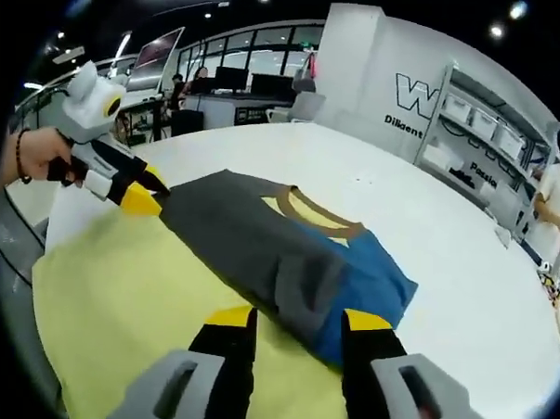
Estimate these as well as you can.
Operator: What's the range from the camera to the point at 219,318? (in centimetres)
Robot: about 8.7 cm
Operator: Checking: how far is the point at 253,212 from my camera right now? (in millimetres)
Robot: about 249 mm
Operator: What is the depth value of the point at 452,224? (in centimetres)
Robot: about 35.1 cm
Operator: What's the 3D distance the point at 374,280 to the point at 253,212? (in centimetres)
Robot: about 16.6 cm
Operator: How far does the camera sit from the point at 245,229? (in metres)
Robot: about 0.221 m
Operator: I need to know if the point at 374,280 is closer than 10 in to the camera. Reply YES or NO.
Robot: YES
